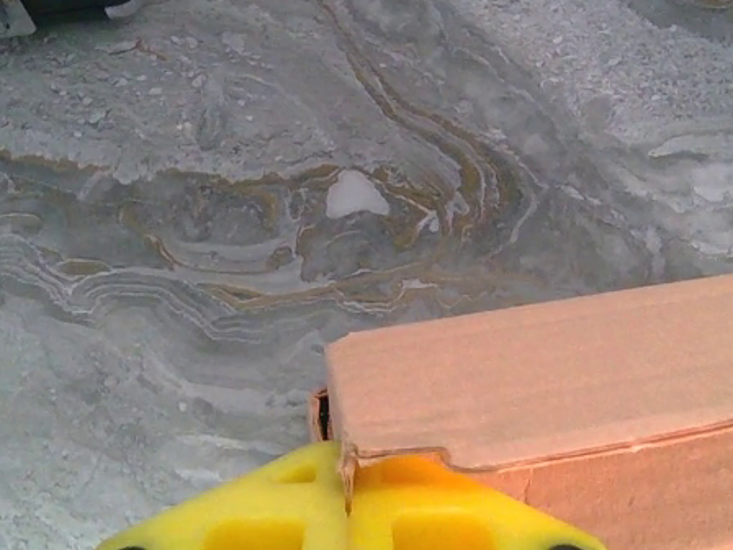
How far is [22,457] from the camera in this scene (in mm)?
193

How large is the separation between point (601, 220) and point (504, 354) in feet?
0.483

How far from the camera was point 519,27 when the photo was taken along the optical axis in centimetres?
24.5

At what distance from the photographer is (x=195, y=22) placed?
0.235 metres

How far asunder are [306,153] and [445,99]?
0.056 metres

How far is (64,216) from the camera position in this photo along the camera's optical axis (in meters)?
0.213

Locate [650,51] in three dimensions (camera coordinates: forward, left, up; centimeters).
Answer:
(24.7, -10.9, 8.6)

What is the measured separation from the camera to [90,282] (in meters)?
0.208

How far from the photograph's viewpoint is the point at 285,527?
0.071m

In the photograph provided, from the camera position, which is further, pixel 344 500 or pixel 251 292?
pixel 251 292

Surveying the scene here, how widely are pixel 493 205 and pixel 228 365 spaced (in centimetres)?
10.5

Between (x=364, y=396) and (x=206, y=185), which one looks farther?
(x=206, y=185)

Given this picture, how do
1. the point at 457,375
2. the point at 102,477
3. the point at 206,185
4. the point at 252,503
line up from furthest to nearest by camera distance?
the point at 206,185 > the point at 102,477 > the point at 457,375 > the point at 252,503

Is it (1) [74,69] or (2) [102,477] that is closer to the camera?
(2) [102,477]

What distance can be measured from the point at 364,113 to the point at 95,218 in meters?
0.101

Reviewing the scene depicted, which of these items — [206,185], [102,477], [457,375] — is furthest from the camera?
[206,185]

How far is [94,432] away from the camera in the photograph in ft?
0.645

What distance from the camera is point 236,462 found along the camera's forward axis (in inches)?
7.80

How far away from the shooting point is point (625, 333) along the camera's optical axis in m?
0.100

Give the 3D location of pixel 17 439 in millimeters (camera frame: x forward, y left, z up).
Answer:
(194, 108, -51)

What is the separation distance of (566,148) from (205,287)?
137 millimetres

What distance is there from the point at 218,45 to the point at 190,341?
0.111 meters

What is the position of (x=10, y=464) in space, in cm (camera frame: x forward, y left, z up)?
(19.2, 10.8, -5.8)
